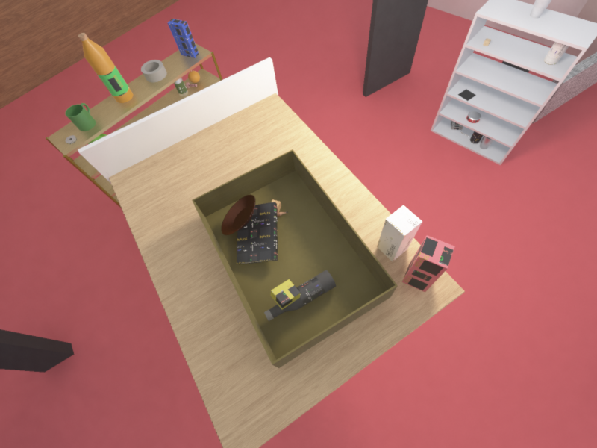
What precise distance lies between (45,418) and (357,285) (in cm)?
188.8

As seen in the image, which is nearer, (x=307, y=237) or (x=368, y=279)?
(x=368, y=279)

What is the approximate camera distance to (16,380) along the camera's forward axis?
1799mm

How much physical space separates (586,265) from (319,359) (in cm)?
185.5

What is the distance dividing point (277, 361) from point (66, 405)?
1626 mm

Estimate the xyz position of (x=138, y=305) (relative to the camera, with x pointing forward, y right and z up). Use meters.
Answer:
(1.947, -0.988, -0.504)

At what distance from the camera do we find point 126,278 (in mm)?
2040

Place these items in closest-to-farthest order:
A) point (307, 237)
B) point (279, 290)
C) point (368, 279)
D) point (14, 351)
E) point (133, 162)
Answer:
1. point (279, 290)
2. point (368, 279)
3. point (307, 237)
4. point (133, 162)
5. point (14, 351)

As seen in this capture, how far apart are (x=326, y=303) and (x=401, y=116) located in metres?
2.011

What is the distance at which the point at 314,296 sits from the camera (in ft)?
3.154

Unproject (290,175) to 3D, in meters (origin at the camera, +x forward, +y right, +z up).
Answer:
(1.241, -0.031, 0.192)

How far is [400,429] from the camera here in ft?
5.034

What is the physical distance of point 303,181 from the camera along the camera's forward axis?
122.1cm

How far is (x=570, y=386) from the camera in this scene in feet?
5.112

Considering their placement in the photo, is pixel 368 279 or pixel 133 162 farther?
pixel 133 162

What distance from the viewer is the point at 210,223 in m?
1.168

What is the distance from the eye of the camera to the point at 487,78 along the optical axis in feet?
6.213

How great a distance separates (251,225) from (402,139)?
1732 millimetres

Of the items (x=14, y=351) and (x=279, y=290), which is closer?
(x=279, y=290)

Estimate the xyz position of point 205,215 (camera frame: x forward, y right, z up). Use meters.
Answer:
(1.176, -0.346, 0.032)

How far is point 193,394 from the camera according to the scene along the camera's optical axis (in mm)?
1686

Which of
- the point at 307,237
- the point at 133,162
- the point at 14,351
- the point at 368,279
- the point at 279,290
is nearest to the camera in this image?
the point at 279,290

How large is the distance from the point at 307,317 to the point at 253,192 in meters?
0.518
